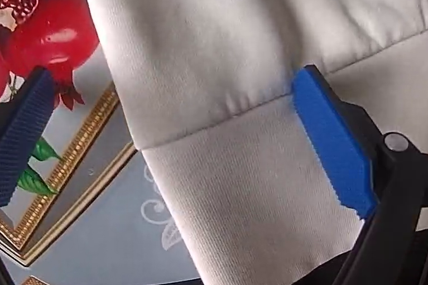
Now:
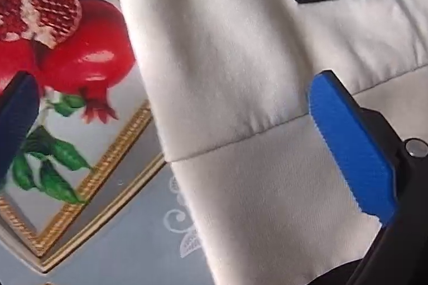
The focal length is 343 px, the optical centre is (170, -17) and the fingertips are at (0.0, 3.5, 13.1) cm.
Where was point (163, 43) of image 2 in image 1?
[124, 17]
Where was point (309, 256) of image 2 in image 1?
[306, 244]
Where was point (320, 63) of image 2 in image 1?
[309, 29]
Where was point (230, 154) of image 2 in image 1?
[204, 140]
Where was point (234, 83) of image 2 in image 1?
[206, 60]
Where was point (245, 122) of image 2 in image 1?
[220, 103]
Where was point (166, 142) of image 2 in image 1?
[134, 128]
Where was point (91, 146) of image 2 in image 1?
[58, 134]
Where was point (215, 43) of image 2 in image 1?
[184, 14]
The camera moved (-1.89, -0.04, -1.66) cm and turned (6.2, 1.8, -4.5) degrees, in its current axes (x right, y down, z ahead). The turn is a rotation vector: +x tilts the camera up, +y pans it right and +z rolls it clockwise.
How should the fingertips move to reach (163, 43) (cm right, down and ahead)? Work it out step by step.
Match in image 1: (124, 17)
Lens distortion: small
Without the rotation = (124, 17) rotated by (-6.2, -1.8, 4.5) degrees = (108, 51)
Parallax in x = 108 − 163 = -55 px
Pixels from centre = 108 − 170 = -62 px
Depth = (focal length × move right − pixels from centre × move ahead) ÷ parallax = (343 × (-1.89) − (-62) × (-1.66)) ÷ (-55) = (-648.27 − 102.92) ÷ (-55) = -751.19 ÷ (-55) = 13.7 cm
Right of the camera = (x − centre x) × depth ÷ focal length = (163 − 170) × 13.7 ÷ 343 = -0.3 cm
Down from the camera = (y − centre y) × depth ÷ focal length = (43 − (-17)) × 13.7 ÷ 343 = 2.4 cm
From the fingertips = (right, down, depth) − fingertips = (-0.3, 2.4, 13.7) − (0.0, 3.5, 13.1) = (-0.3, -1.1, 0.6) cm
Would closing now pinch that exact spot? maybe
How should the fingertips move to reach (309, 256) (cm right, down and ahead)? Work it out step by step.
Match in image 1: (306, 244)
Lens distortion: too large to triangulate
Depth ≈ 10.3 cm
Right of the camera ≈ 6.0 cm
Down from the camera ≈ 11.8 cm
From the fingertips = (right, down, depth) − fingertips = (6.0, 11.8, 10.3) − (0.0, 3.5, 13.1) = (6.0, 8.3, -2.8) cm
Would closing now pinch that exact spot? no
